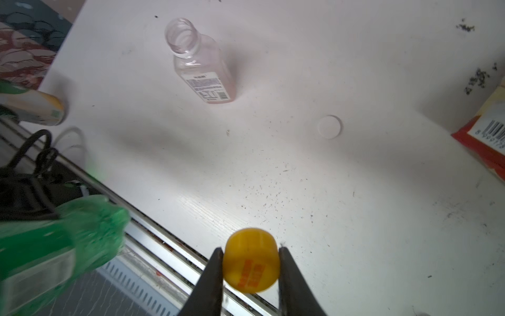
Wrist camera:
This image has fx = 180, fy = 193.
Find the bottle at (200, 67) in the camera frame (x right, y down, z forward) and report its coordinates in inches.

[-2.7, -4.4, 9.4]

